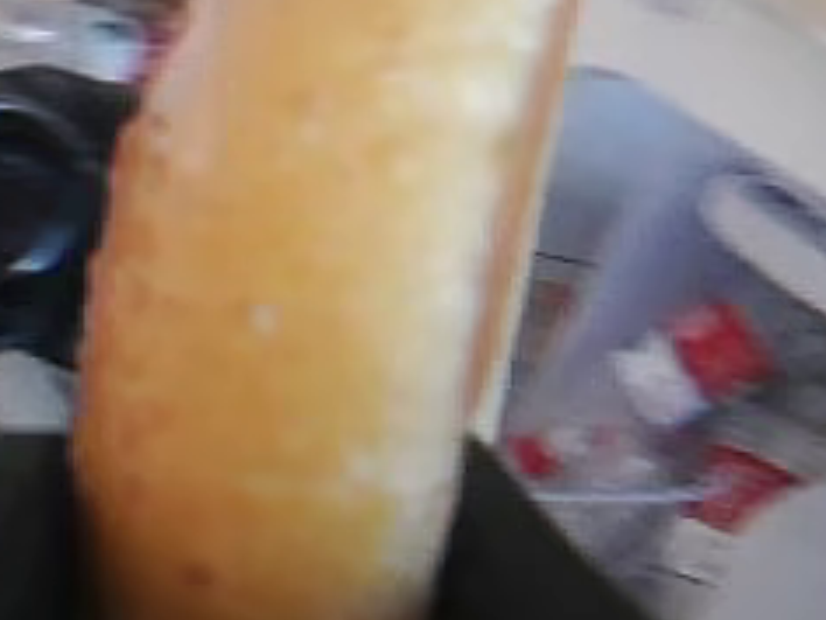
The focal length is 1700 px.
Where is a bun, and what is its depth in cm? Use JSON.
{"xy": [334, 152], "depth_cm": 9.9}
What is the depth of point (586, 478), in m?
1.26
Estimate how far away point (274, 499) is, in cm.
9.7
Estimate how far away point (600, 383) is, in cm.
125.5
